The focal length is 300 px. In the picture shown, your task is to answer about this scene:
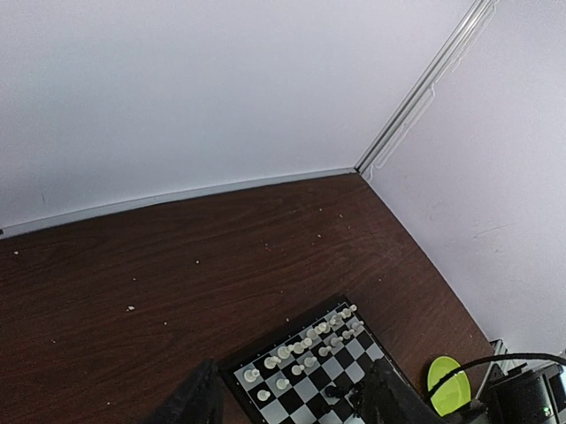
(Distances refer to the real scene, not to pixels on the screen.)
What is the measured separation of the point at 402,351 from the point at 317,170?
535mm

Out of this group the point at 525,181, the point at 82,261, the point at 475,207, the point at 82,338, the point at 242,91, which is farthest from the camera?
the point at 475,207

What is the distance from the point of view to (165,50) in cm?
32.7

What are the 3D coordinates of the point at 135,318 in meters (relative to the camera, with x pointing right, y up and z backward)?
(-0.221, -0.138, -0.370)

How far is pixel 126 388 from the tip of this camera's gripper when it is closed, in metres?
0.339

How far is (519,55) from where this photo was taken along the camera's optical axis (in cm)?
53.4

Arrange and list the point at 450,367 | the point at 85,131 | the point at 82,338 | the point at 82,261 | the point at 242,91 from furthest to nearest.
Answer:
the point at 450,367
the point at 242,91
the point at 82,261
the point at 85,131
the point at 82,338

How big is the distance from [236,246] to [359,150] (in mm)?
542

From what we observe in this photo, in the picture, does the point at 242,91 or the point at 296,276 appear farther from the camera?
the point at 296,276

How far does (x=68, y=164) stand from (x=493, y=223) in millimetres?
960

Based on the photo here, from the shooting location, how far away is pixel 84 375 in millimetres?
284

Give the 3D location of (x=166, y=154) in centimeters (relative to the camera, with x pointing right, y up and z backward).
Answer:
(-21.3, 11.5, -47.3)

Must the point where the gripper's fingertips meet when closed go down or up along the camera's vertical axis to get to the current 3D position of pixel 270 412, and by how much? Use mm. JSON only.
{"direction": "down", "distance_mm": 210}

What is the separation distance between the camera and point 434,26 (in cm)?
57.8

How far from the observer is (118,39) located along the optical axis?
27.3 cm

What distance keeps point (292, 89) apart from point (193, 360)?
19.32 inches

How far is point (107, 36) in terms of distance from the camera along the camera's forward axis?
261 mm

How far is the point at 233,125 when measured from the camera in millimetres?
518

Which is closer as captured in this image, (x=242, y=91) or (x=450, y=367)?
(x=242, y=91)

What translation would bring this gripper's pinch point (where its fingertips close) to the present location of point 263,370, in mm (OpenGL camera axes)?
(-41, -161, -296)

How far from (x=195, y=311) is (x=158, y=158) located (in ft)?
0.857

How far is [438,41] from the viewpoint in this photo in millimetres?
636

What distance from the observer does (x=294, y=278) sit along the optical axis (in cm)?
54.7

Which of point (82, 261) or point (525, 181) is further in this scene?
point (525, 181)

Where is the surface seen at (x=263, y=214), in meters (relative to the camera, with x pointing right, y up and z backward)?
(-0.057, 0.014, -0.619)

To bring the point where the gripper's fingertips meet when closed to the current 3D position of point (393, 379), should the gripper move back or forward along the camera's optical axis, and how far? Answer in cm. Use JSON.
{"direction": "back", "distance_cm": 1.8}

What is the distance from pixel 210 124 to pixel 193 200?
0.154 metres
